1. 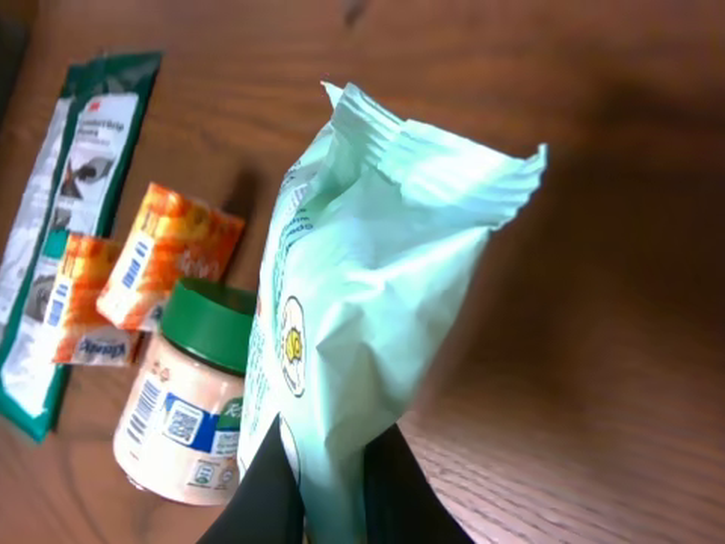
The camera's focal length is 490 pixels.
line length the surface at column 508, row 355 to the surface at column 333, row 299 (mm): 140
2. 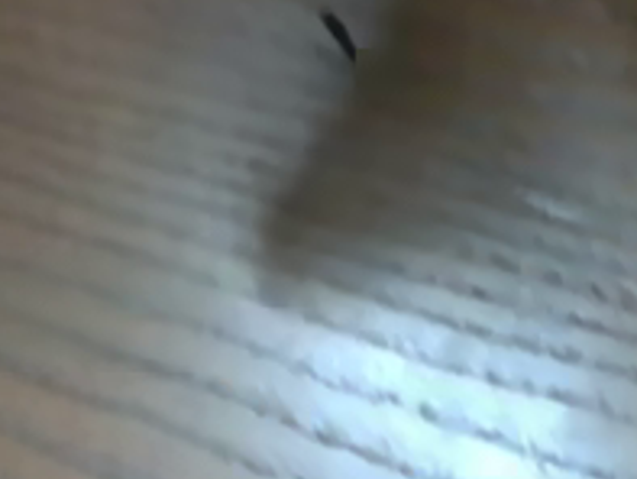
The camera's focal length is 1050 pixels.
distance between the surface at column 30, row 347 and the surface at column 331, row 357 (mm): 45
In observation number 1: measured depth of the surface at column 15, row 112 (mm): 470
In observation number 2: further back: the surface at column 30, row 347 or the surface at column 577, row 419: surface at column 30, row 347
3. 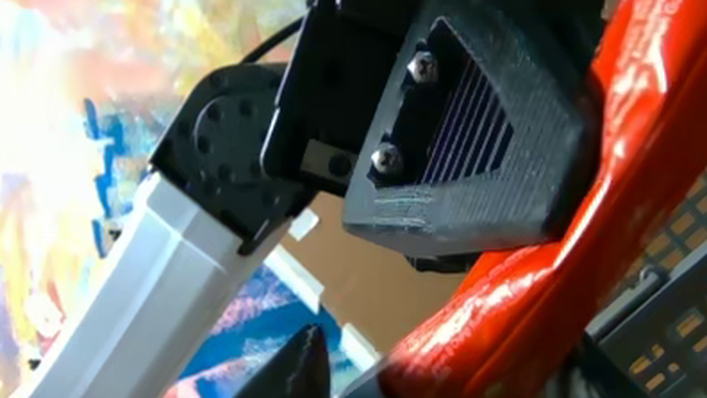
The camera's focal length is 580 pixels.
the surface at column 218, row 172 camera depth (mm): 234
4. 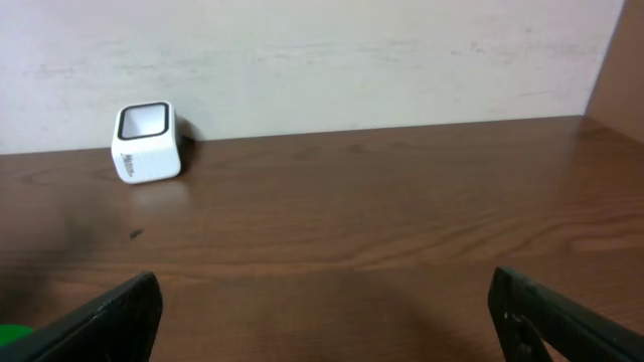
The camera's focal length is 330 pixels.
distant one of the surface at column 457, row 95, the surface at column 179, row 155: surface at column 457, row 95
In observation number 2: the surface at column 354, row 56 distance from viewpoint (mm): 122
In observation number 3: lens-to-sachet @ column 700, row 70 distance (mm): 54
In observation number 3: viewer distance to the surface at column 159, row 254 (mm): 262
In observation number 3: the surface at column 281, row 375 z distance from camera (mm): 77
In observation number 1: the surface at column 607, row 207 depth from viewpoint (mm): 190
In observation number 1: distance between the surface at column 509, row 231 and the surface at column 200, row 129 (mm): 217
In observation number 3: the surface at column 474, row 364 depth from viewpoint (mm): 78
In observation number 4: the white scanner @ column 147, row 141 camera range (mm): 461
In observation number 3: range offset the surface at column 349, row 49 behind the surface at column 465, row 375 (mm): 69
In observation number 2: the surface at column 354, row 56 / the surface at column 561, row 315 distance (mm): 39
